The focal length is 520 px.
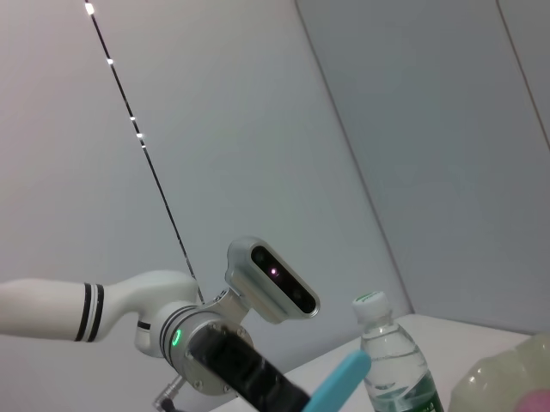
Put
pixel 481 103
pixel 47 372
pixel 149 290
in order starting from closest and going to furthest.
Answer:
pixel 149 290
pixel 481 103
pixel 47 372

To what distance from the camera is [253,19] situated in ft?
3.06

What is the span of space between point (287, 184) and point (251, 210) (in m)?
0.08

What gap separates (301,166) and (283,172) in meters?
0.04

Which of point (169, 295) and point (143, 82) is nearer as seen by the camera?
point (169, 295)

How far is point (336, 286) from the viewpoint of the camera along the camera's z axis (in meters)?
0.95

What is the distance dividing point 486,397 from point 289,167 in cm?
53.0

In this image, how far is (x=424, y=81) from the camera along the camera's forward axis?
71.7 centimetres

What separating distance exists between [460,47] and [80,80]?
58.3cm

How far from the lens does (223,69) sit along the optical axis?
91.3 centimetres

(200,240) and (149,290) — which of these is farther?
(200,240)

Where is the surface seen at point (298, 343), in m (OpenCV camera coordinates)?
(0.032, 0.242, 0.925)

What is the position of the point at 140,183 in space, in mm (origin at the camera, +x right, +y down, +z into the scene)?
(-233, -41, 867)

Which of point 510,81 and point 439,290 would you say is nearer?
point 510,81

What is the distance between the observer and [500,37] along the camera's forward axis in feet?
1.92

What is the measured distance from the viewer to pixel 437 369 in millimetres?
700

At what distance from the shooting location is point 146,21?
885 mm

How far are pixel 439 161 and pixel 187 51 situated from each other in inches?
18.22

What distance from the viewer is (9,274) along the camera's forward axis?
31.50 inches

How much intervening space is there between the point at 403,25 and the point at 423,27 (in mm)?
40

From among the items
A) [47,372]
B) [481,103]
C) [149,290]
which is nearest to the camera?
[149,290]

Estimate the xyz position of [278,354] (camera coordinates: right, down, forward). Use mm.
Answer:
(-3, 257, 915)

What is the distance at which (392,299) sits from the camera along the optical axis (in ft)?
3.18
